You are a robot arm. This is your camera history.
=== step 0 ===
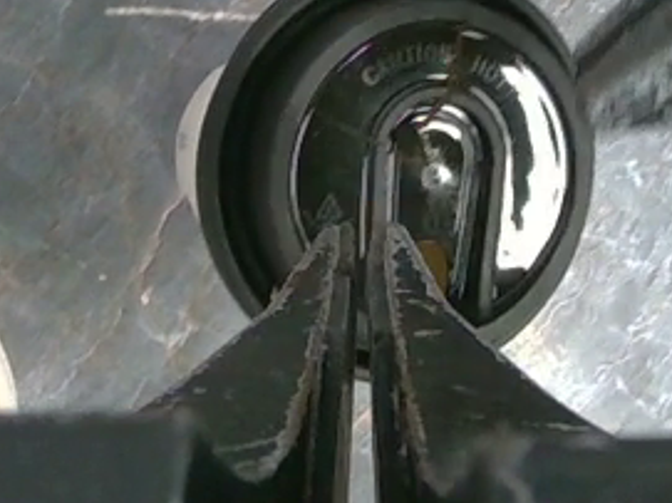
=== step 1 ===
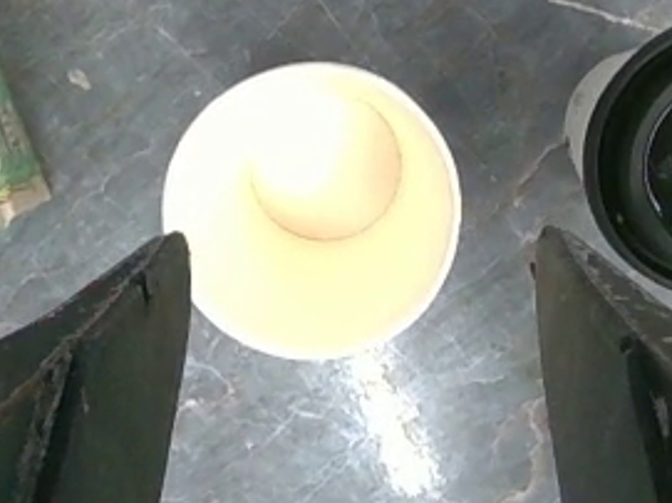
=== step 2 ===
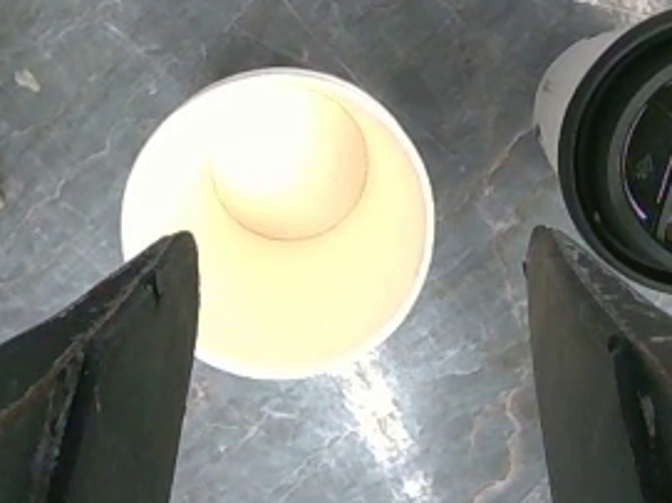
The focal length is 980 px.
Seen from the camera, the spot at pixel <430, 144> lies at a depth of 15.7 inches.
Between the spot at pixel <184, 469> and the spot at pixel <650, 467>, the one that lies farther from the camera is the spot at pixel <184, 469>.
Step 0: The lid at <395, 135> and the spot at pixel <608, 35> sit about 2.0 inches from each other.
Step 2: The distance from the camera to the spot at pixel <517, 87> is 15.5 inches.
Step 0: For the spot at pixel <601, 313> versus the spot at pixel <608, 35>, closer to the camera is the spot at pixel <608, 35>.
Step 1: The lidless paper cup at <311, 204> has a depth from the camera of 15.9 inches.
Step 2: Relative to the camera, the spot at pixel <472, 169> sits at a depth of 15.9 inches.
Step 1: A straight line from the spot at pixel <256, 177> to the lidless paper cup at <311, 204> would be 1.0 inches long.
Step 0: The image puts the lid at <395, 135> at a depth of 7.5 inches.
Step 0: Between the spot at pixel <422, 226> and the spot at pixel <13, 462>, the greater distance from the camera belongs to the spot at pixel <422, 226>.
